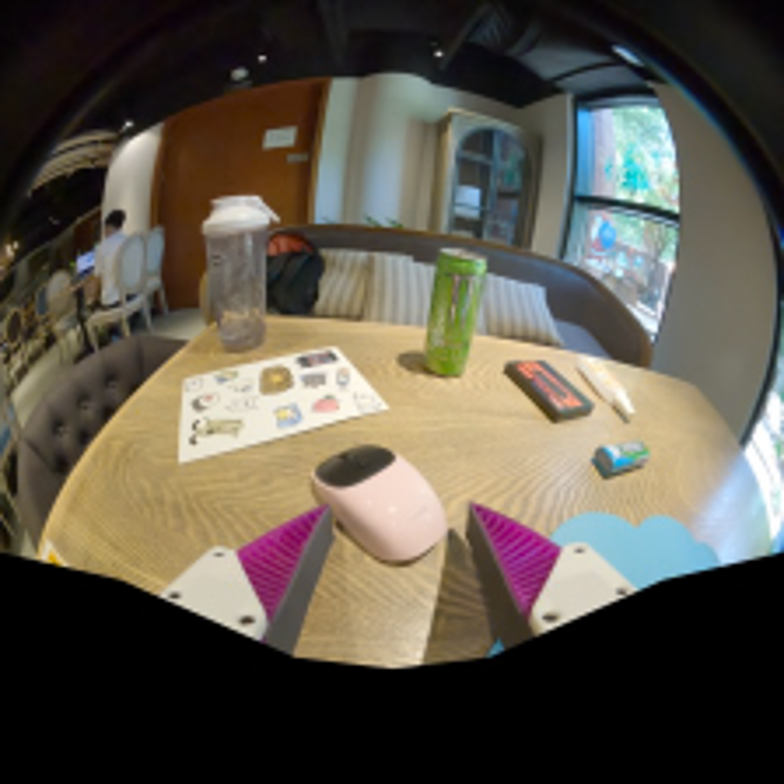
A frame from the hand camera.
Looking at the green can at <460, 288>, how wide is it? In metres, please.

0.048 metres.

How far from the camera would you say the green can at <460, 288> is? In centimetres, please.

31.9 centimetres.

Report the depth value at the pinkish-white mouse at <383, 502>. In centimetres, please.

18.6 centimetres.

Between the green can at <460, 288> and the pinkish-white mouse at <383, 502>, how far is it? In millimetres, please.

240 millimetres.

